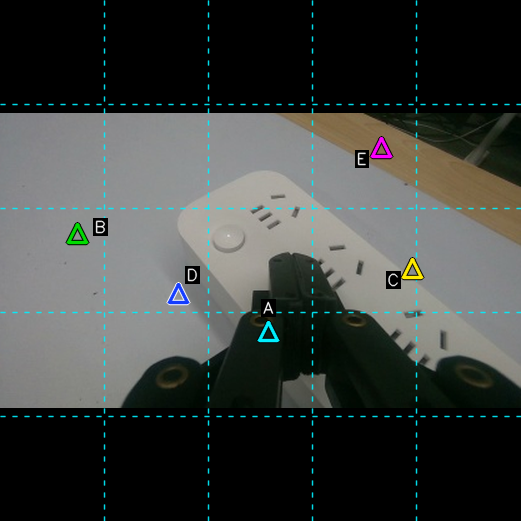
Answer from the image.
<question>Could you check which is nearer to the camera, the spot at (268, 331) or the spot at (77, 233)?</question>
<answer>The spot at (268, 331).</answer>
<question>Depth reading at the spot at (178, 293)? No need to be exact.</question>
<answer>Approx. 15 cm.</answer>
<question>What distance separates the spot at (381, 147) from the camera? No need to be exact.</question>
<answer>Approx. 26 cm.</answer>
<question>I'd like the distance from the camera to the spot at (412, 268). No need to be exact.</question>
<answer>Approx. 16 cm.</answer>
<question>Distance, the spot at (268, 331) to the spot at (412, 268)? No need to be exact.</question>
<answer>Approx. 13 cm.</answer>
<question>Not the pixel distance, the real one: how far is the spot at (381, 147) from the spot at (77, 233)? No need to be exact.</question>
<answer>Approx. 27 cm.</answer>
